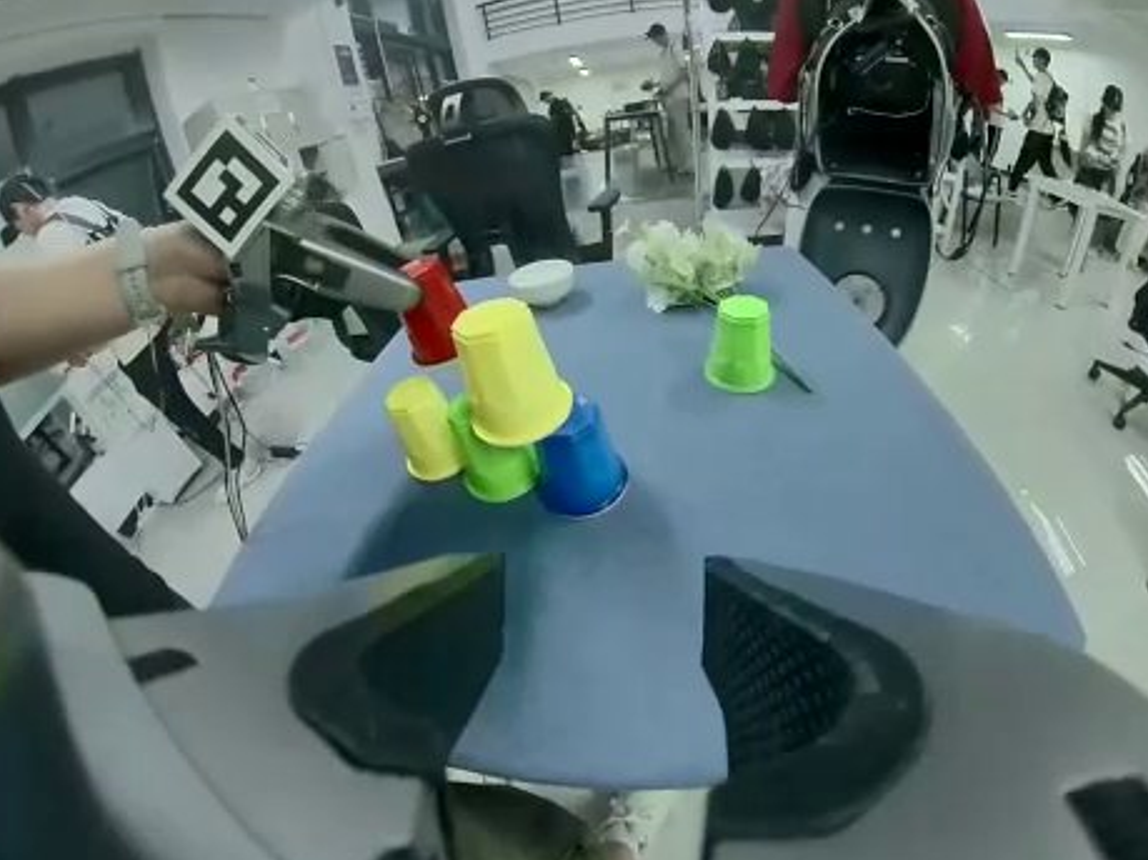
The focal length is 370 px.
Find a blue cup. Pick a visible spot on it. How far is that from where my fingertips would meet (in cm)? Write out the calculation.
Where the fingertips would meet: pixel (582, 555), depth: about 10.7 cm
Blue cup: pixel (579, 461), depth: about 26.3 cm
Forward = object depth - fingertip depth = 26.3 - 10.7 = 15.6 cm
Right of the fingertips: about -1.2 cm
Down from the fingertips: about 0.6 cm
Distance = sqrt(forward^2 + right^2 + down^2) = sqrt(15.6^2 + (-1.2)^2 + 0.6^2) = 15.7 cm
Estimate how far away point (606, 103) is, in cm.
366.0
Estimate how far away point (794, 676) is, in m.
0.055
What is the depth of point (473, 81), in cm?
85.3
